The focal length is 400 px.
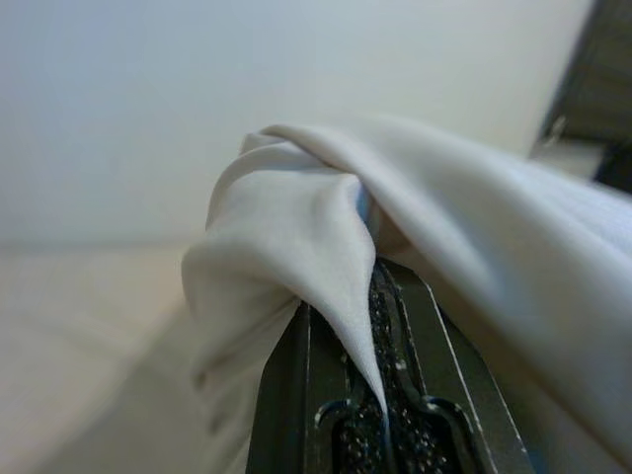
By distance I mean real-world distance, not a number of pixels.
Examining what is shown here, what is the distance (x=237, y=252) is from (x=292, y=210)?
1.6 centimetres

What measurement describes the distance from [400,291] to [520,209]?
1.12 inches

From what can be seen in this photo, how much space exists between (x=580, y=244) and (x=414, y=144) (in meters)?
0.048

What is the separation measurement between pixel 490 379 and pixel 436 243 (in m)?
0.028

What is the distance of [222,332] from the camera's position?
107 mm

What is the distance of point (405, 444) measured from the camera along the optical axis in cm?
5.7

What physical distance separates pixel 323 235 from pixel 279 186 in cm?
3.1

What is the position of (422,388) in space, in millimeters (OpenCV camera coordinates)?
(15, 22, 60)

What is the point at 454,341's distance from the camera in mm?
65

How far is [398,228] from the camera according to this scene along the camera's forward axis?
9.0 centimetres

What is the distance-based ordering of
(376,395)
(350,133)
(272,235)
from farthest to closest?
(350,133), (272,235), (376,395)

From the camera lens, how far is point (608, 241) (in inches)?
2.73

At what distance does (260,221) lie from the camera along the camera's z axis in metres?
0.092

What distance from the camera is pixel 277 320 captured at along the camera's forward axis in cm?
9.1

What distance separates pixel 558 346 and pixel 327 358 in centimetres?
3.9

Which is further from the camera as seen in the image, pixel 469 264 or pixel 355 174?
pixel 355 174

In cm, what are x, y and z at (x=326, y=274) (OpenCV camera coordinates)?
(0.1, 0.6, 7.1)

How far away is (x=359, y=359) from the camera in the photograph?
0.062 m

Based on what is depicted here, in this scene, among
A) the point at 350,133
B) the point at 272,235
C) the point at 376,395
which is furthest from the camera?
the point at 350,133

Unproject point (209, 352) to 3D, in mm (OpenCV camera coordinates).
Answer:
(-31, 32, 114)

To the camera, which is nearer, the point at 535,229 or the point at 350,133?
the point at 535,229

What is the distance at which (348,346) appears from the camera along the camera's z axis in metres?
0.063

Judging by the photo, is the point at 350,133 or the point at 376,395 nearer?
the point at 376,395
